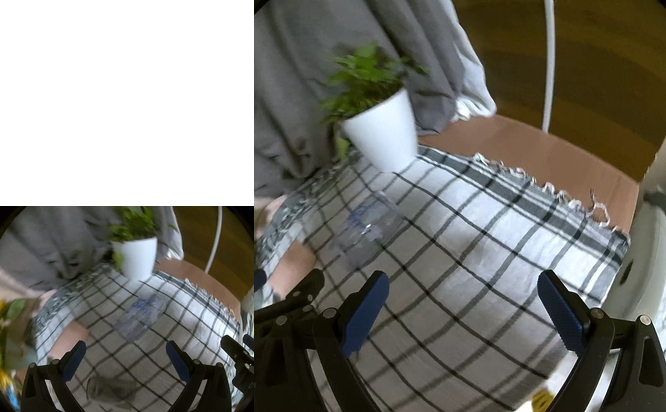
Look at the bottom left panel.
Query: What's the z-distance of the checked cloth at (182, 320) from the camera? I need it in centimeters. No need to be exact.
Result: 23 centimeters.
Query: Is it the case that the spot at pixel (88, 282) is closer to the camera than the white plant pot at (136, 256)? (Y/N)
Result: N.
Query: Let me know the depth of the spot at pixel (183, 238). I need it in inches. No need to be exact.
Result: 11 inches.
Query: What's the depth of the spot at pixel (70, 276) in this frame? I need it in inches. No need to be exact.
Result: 13 inches.
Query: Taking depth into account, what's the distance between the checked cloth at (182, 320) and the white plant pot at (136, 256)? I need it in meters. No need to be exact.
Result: 0.21 meters.
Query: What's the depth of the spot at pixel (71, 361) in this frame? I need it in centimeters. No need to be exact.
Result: 7 centimeters.
